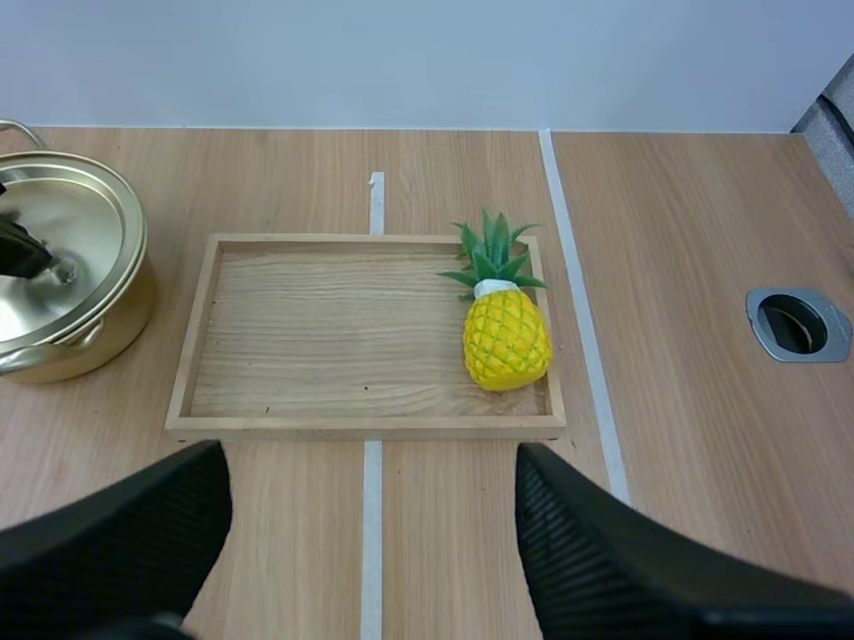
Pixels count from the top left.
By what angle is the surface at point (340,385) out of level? 1 deg
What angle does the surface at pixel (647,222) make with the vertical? 90 deg
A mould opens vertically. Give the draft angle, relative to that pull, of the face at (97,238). 82 deg
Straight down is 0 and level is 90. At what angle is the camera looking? 29 deg
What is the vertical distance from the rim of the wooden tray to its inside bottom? 1.6 centimeters
